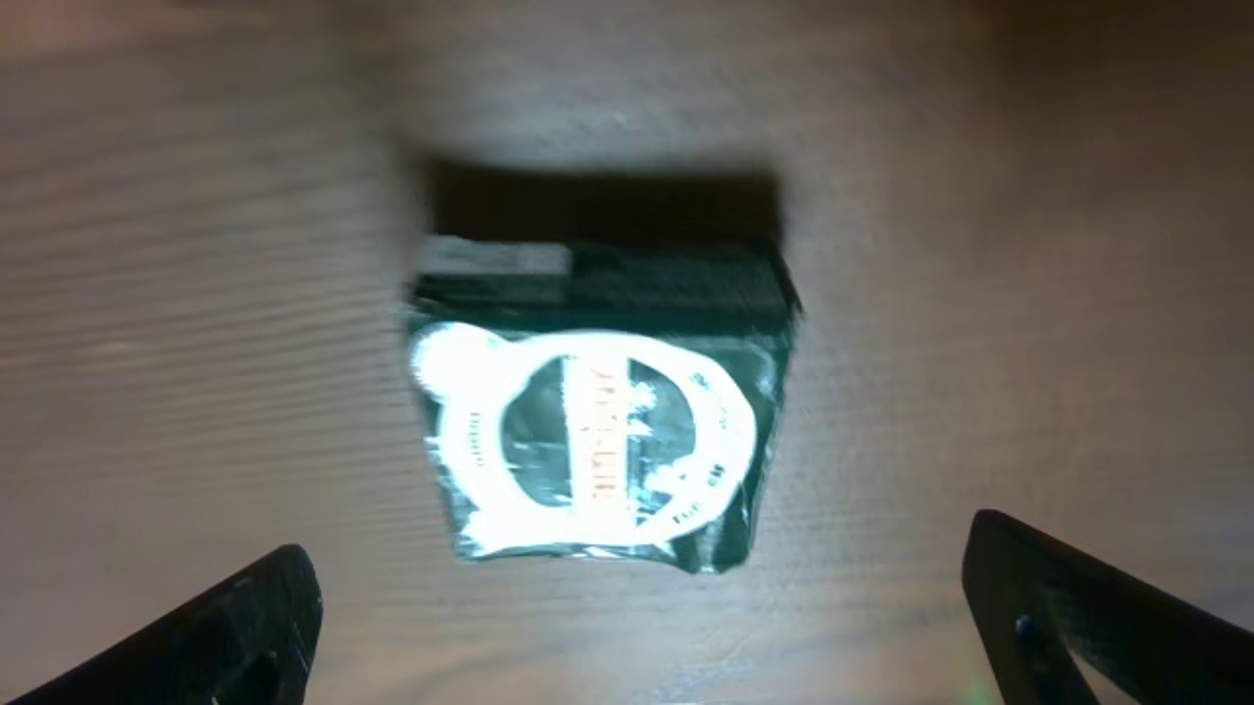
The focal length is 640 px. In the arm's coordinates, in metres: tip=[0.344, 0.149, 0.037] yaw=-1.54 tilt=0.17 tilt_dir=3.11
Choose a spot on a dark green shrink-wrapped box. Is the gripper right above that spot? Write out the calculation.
Dark green shrink-wrapped box: pixel (598, 353)
Where the gripper would land: (622, 486)
Gap right in the picture: about -0.004 m
Gap up in the picture: about 0.027 m
Picture right, in the arm's axes = (cos(yaw), sin(yaw)) = (cos(-1.54), sin(-1.54)) = (0.031, -1.000)
Picture up, in the arm's axes = (-sin(yaw), cos(yaw)) = (1.000, 0.031)
Move = gap right * picture right + gap up * picture up = -0.004 * (0.031, -1.000) + 0.027 * (1.000, 0.031) = (0.027, 0.005) m
Goal = tip + move = (0.344, 0.149) + (0.027, 0.005) = (0.371, 0.154) m
Distance to move = sqrt(0.027^2 + 0.005^2) = 0.027 m
Lined up (within 0.02 m)? 0.027 >= 0.02, so no
